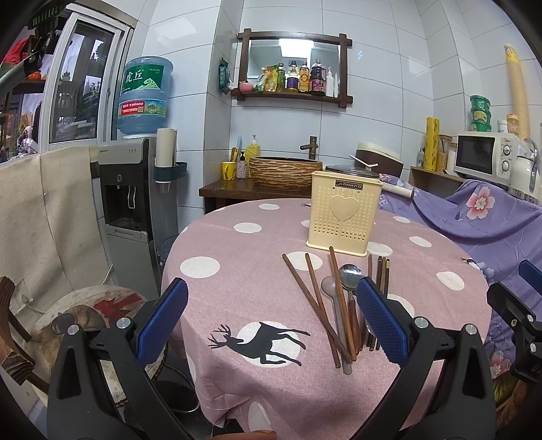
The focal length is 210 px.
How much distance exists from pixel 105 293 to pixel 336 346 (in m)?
0.49

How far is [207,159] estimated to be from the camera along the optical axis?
1.01 metres

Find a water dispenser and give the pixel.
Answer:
[131,202]

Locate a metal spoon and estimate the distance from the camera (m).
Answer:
(350, 274), 0.304 m

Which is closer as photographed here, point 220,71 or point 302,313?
point 302,313

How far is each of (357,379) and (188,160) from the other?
108.0 cm

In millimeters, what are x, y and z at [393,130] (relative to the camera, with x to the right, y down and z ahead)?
(850, -609, 1174)

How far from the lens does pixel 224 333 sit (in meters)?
0.21

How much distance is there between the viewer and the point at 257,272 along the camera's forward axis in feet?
1.13

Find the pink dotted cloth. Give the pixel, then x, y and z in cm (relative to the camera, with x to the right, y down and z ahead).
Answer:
[236, 270], at (-5.7, 8.9, 34.3)

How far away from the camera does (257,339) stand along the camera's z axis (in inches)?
8.20

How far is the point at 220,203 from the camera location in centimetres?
99.1

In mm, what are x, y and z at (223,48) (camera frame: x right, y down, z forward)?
(-278, -994, 895)

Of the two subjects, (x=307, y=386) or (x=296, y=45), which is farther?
(x=296, y=45)

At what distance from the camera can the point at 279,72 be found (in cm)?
107.1

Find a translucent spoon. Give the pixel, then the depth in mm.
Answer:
[330,286], 308 mm

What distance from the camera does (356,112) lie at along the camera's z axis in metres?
1.17

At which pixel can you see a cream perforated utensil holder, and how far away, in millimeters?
(344,213), 393 millimeters

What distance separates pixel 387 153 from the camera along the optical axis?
1037 mm

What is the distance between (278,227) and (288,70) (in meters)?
1.12

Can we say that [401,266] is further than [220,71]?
No

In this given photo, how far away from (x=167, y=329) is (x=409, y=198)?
0.99m
